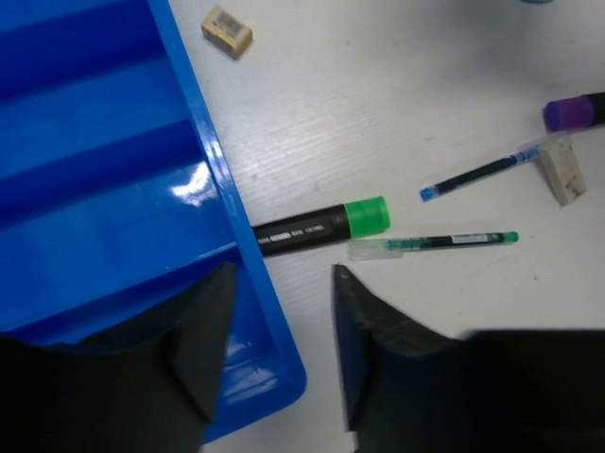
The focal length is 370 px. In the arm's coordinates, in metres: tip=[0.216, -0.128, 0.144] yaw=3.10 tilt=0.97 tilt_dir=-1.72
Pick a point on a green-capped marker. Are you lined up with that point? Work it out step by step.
Green-capped marker: pixel (321, 225)
Where the gripper would land if it went straight down: (272, 268)
Gap right in the picture ≈ 0.041 m
Gap up in the picture ≈ 0.030 m
Picture right, in the arm's axes = (cos(yaw), sin(yaw)) = (cos(3.10), sin(3.10)) = (-0.999, 0.042)
Picture up, in the arm's axes = (-sin(yaw), cos(yaw)) = (-0.042, -0.999)
Move = gap right · picture right + gap up · picture up = 0.041 · (-0.999, 0.042) + 0.030 · (-0.042, -0.999) = (-0.042, -0.028) m
Goal = tip + move = (0.216, -0.128) + (-0.042, -0.028) = (0.174, -0.156) m
Length of the move = √((-0.042)² + (-0.028)²) = 0.050 m
Lined up (within 0.02 m)? 0.050 ≥ 0.02, so no
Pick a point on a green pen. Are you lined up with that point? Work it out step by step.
Green pen: pixel (430, 243)
Where the gripper would land if it went straight down: (272, 268)
Gap right in the picture ≈ 0.129 m
Gap up in the picture ≈ 0.016 m
Picture right, in the arm's axes = (cos(yaw), sin(yaw)) = (cos(3.10), sin(3.10)) = (-0.999, 0.042)
Picture up, in the arm's axes = (-sin(yaw), cos(yaw)) = (-0.042, -0.999)
Move = gap right · picture right + gap up · picture up = 0.129 · (-0.999, 0.042) + 0.016 · (-0.042, -0.999) = (-0.130, -0.011) m
Goal = tip + move = (0.216, -0.128) + (-0.130, -0.011) = (0.086, -0.139) m
Length of the move = √((-0.130)² + (-0.011)²) = 0.130 m
Lined up (within 0.02 m)? 0.130 ≥ 0.02, so no
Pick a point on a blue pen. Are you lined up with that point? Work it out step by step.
Blue pen: pixel (482, 173)
Where the gripper would land if it went straight down: (272, 268)
Gap right in the picture ≈ 0.176 m
Gap up in the picture ≈ 0.074 m
Picture right, in the arm's axes = (cos(yaw), sin(yaw)) = (cos(3.10), sin(3.10)) = (-0.999, 0.042)
Picture up, in the arm's axes = (-sin(yaw), cos(yaw)) = (-0.042, -0.999)
Move = gap right · picture right + gap up · picture up = 0.176 · (-0.999, 0.042) + 0.074 · (-0.042, -0.999) = (-0.179, -0.067) m
Goal = tip + move = (0.216, -0.128) + (-0.179, -0.067) = (0.037, -0.195) m
Length of the move = √((-0.179)² + (-0.067)²) = 0.191 m
Lined up (within 0.02 m)? 0.191 ≥ 0.02, so no
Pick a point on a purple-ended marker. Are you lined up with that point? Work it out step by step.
Purple-ended marker: pixel (577, 111)
Where the gripper would land if it went straight down: (272, 268)
Gap right in the picture ≈ 0.255 m
Gap up in the picture ≈ 0.126 m
Picture right, in the arm's axes = (cos(yaw), sin(yaw)) = (cos(3.10), sin(3.10)) = (-0.999, 0.042)
Picture up, in the arm's axes = (-sin(yaw), cos(yaw)) = (-0.042, -0.999)
Move = gap right · picture right + gap up · picture up = 0.255 · (-0.999, 0.042) + 0.126 · (-0.042, -0.999) = (-0.260, -0.115) m
Goal = tip + move = (0.216, -0.128) + (-0.260, -0.115) = (-0.044, -0.243) m
Length of the move = √((-0.260)² + (-0.115)²) = 0.284 m
Lined up (within 0.02 m)? 0.284 ≥ 0.02, so no
